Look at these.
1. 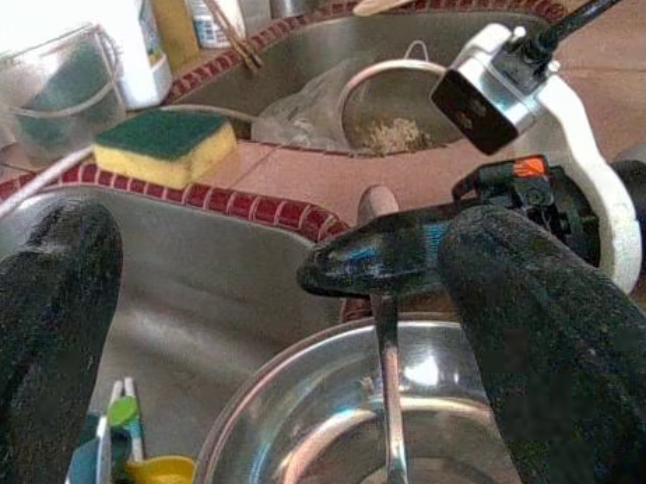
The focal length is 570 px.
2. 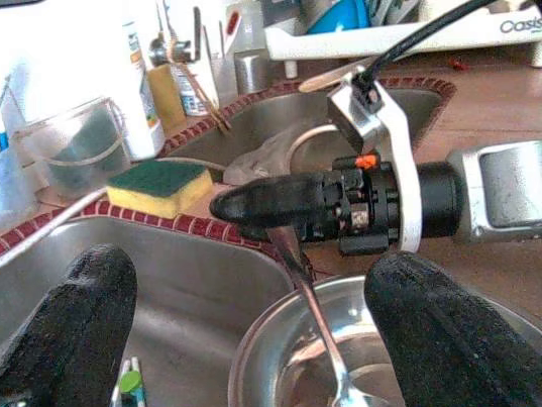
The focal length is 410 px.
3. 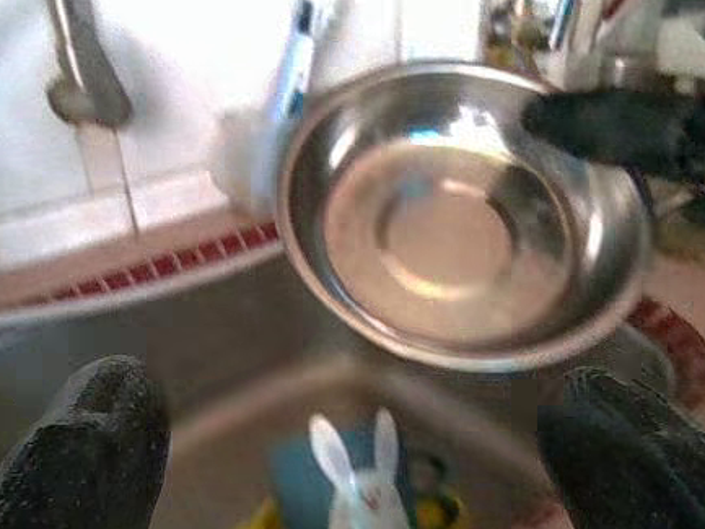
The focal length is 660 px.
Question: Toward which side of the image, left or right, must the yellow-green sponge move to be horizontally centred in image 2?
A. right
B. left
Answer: A

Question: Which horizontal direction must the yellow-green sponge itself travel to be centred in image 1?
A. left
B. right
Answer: B

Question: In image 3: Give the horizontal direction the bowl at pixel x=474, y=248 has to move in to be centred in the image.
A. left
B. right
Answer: A

